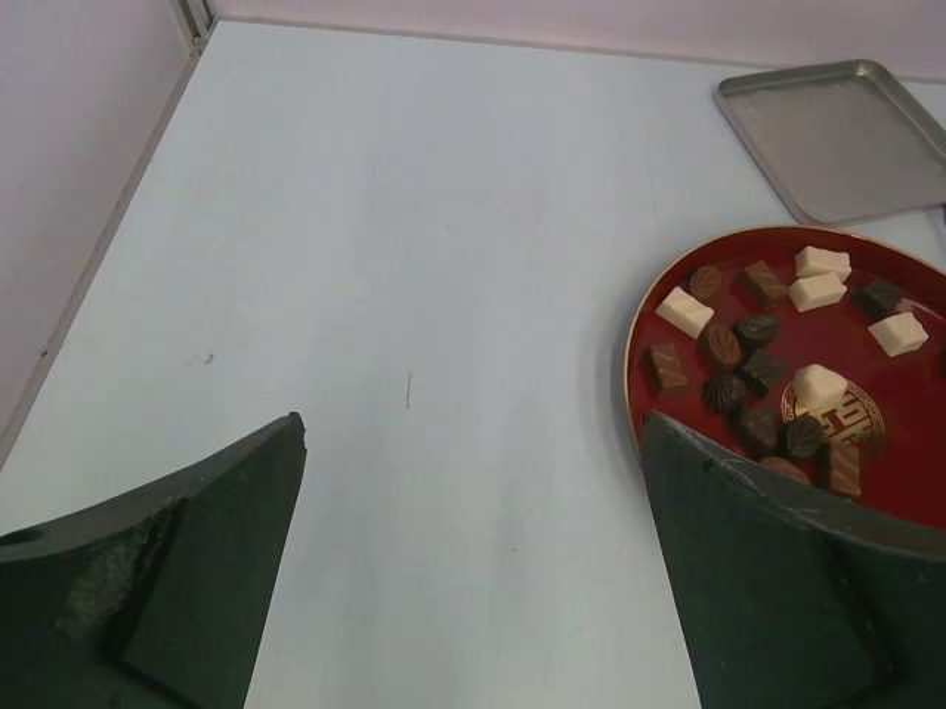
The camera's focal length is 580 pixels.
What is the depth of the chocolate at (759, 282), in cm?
43.2
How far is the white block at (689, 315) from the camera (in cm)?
40.7
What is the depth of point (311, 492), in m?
0.358
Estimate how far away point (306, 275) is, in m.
0.434
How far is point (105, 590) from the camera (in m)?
0.070
